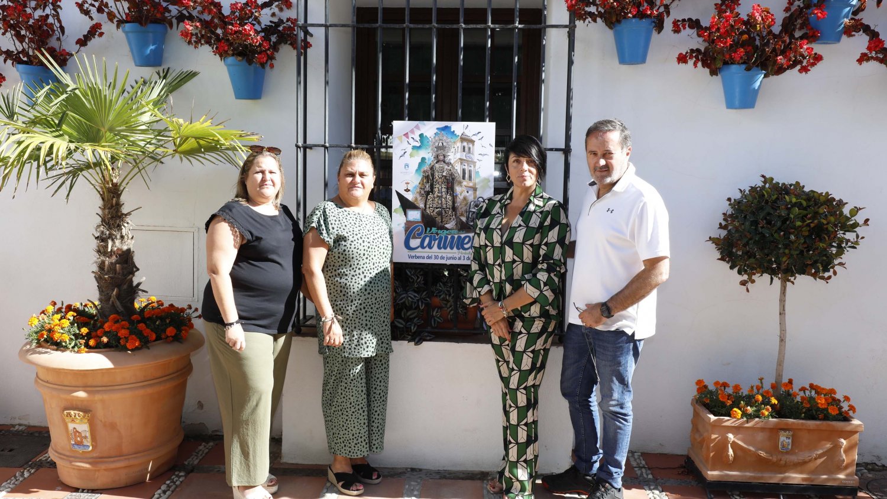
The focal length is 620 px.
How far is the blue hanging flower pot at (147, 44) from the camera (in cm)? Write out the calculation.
Edge pixels: (120, 28), (167, 28)
Actual span ~ 26.5 cm
Span in pixels = 167 - 120 = 47 px
Depth = focal length * actual span / span in pixels = 620 * 26.5 / 47 = 349.6 cm
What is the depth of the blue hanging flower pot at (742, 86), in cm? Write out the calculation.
Edge pixels: (719, 73), (765, 73)
Actual span ~ 24.2 cm
Span in pixels = 765 - 719 = 46 px
Depth = focal length * actual span / span in pixels = 620 * 24.2 / 46 = 326.2 cm
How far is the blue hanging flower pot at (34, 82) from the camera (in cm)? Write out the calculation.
Edge pixels: (20, 80), (57, 80)
Actual span ~ 21.5 cm
Span in pixels = 57 - 20 = 37 px
Depth = focal length * actual span / span in pixels = 620 * 21.5 / 37 = 360.3 cm
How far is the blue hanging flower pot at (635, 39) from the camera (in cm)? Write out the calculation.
Edge pixels: (633, 18), (633, 64)
Actual span ~ 24.4 cm
Span in pixels = 64 - 18 = 46 px
Depth = focal length * actual span / span in pixels = 620 * 24.4 / 46 = 328.9 cm
